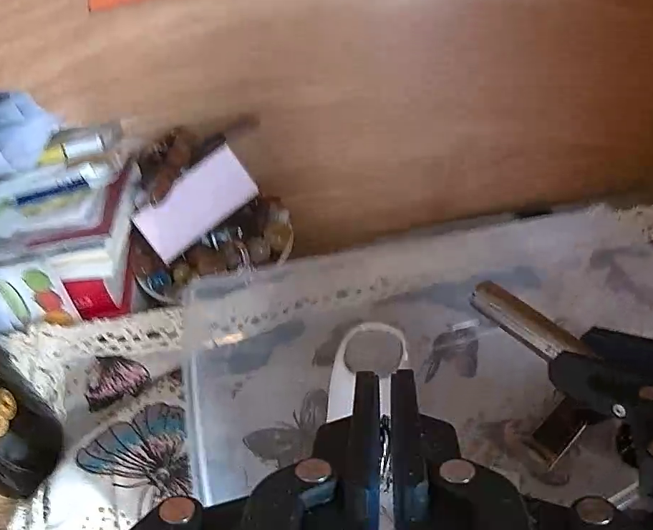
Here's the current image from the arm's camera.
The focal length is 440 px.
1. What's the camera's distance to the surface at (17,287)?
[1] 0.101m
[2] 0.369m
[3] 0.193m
3
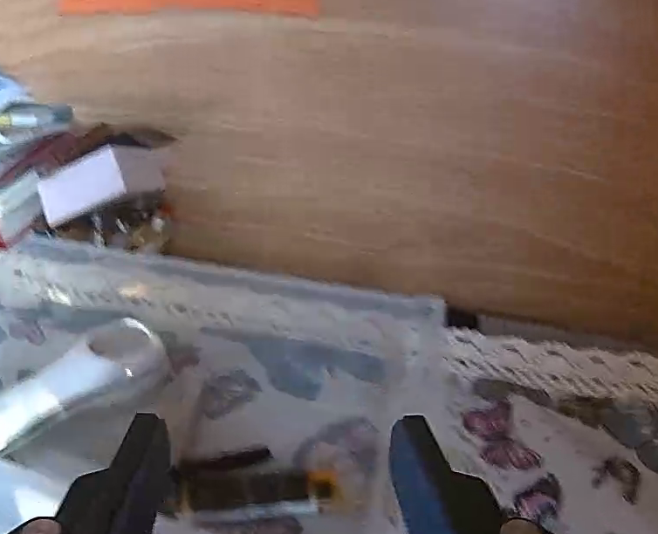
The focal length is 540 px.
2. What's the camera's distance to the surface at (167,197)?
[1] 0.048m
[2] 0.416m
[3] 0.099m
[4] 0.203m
2
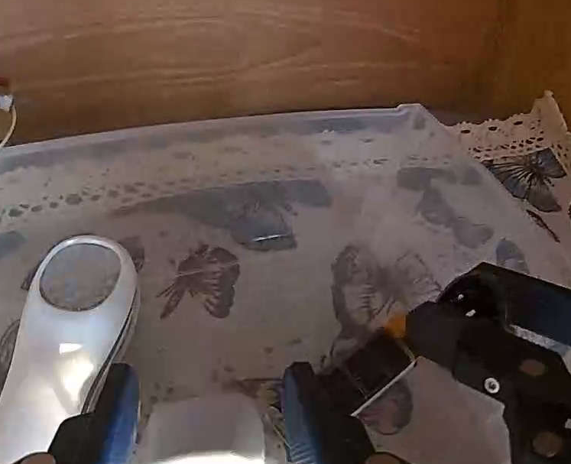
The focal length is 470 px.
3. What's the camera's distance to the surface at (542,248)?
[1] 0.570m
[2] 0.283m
2
